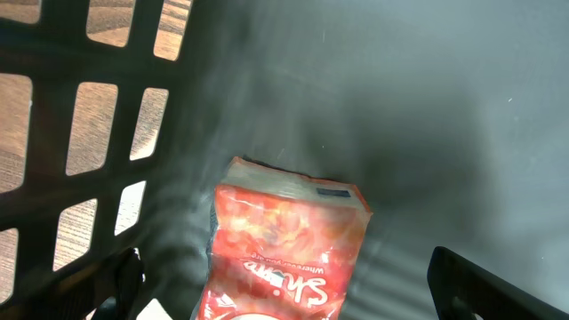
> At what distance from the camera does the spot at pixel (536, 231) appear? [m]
0.115 m.
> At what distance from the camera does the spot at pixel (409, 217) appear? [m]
0.121 m.
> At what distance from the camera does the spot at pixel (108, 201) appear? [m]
0.095 m.
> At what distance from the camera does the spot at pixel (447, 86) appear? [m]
0.108 m.
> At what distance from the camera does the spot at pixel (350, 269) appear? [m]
0.102 m.
